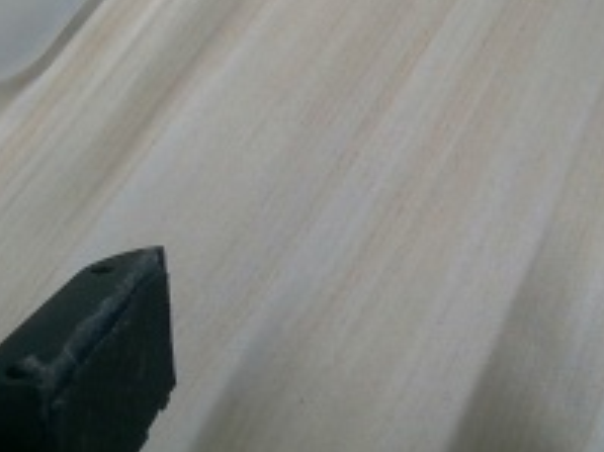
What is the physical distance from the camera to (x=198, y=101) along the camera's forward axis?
151 mm

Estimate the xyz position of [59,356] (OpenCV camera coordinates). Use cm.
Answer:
(-2.3, 1.2, 6.4)

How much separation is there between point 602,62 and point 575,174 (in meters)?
0.034

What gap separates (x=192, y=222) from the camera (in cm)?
13.8

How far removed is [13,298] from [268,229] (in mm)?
51

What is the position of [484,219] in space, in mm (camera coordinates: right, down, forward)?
(39, -1, 137)

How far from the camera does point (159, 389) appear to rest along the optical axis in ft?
0.273

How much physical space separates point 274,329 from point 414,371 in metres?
0.028

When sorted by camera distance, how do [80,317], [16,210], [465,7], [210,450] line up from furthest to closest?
1. [465,7]
2. [16,210]
3. [210,450]
4. [80,317]

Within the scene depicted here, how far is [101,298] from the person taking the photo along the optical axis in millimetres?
74

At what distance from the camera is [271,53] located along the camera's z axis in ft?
0.514

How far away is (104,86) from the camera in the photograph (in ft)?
0.501

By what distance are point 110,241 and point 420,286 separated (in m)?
0.063

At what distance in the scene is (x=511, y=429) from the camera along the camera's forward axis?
118 millimetres

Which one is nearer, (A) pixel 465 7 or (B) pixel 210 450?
(B) pixel 210 450

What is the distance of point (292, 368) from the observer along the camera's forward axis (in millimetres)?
124

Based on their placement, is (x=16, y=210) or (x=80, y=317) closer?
(x=80, y=317)

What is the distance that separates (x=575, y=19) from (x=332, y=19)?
0.061m

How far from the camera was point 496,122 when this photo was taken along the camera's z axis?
148 mm

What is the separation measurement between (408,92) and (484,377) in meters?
0.067

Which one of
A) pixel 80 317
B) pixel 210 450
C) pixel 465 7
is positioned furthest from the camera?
pixel 465 7

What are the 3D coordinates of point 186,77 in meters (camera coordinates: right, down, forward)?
(-0.026, -0.034, 0.154)

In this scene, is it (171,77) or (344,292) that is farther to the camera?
(171,77)
